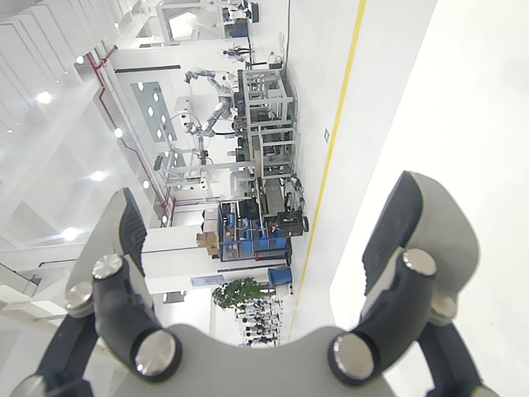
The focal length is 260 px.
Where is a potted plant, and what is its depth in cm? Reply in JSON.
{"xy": [236, 293], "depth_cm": 595.3}
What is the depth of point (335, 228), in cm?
280.2
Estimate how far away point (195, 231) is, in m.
6.452
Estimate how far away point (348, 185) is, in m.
2.401
